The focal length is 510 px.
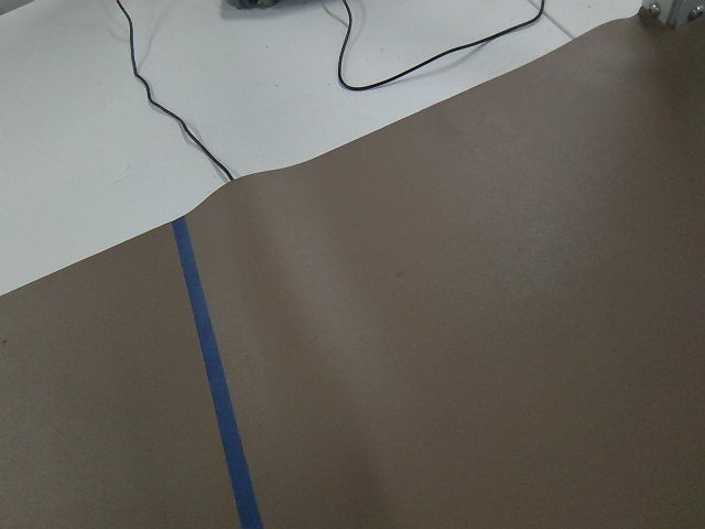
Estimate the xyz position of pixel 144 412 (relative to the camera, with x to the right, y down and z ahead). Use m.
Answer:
(-0.119, 0.083, 0.293)

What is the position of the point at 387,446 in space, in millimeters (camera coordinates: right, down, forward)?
(17, 89, 256)

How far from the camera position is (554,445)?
24.1 cm

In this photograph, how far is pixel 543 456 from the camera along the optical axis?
0.785 feet

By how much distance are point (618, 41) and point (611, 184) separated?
130mm

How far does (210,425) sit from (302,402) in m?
0.05

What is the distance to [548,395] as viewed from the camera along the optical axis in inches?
9.96

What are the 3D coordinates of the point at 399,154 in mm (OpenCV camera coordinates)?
(32, -78, 353)

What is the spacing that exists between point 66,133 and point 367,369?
53.9 centimetres

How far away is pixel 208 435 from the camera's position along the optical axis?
0.28 m

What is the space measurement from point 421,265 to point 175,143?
0.38 m

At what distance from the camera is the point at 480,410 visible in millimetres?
255

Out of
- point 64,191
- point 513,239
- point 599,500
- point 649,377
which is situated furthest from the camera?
point 64,191

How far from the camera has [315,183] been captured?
355 millimetres

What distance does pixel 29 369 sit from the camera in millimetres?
324

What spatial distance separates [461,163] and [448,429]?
172mm

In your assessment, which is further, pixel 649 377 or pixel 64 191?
pixel 64 191

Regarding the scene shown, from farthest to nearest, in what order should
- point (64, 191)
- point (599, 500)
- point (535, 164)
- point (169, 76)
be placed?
point (169, 76), point (64, 191), point (535, 164), point (599, 500)

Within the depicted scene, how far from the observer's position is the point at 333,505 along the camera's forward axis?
247 millimetres

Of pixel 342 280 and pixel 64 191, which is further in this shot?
pixel 64 191

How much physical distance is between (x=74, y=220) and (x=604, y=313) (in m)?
0.51

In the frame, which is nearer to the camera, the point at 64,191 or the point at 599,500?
the point at 599,500

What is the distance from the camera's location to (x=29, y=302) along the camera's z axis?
0.35 meters
